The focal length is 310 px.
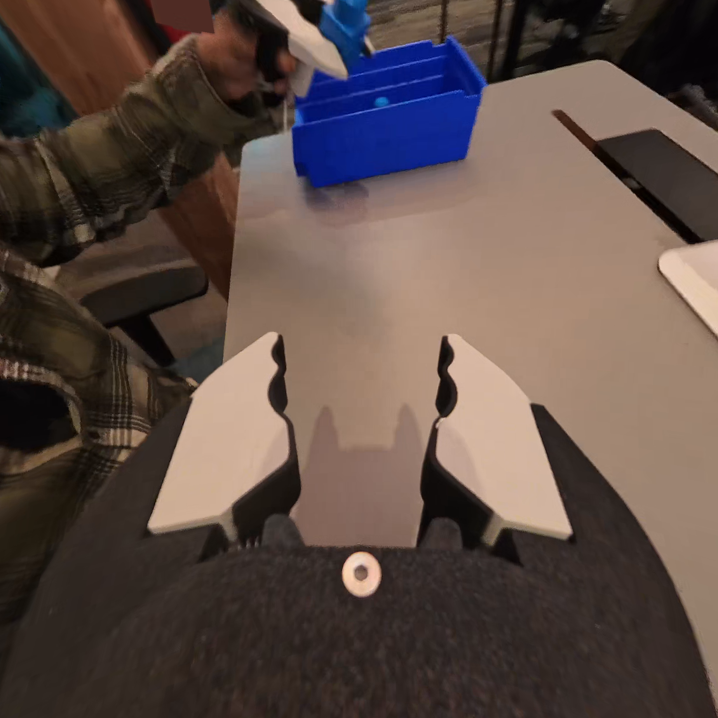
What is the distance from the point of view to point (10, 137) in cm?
263.8

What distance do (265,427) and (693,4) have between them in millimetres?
2971

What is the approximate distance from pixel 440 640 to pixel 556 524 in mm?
33

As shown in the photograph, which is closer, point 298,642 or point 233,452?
point 298,642

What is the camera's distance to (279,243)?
1.592ft

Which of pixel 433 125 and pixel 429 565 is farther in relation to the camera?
pixel 433 125

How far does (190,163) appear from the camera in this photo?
1.357 feet

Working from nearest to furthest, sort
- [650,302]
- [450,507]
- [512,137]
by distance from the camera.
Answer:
1. [450,507]
2. [650,302]
3. [512,137]

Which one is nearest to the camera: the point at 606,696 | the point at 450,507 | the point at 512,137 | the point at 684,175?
the point at 606,696

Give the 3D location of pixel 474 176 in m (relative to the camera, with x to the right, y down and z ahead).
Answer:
(0.187, -0.294, 0.497)

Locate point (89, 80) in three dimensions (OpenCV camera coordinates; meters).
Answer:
(-0.482, -0.502, 0.569)

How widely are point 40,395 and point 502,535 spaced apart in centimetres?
39.9

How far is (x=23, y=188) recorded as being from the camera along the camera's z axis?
0.363 meters

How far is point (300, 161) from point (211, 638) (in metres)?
0.578

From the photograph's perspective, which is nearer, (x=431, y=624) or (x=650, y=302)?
(x=431, y=624)

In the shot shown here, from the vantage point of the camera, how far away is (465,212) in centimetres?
45.7

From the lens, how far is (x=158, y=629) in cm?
4.4

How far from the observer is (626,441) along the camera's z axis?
273mm

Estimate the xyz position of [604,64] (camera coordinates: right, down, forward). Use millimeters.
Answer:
(492, -590, 612)

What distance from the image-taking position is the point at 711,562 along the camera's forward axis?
0.225m

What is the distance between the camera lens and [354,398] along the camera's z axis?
1.104 feet

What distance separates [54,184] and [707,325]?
0.745m

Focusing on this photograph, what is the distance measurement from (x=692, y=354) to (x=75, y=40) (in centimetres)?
98.2
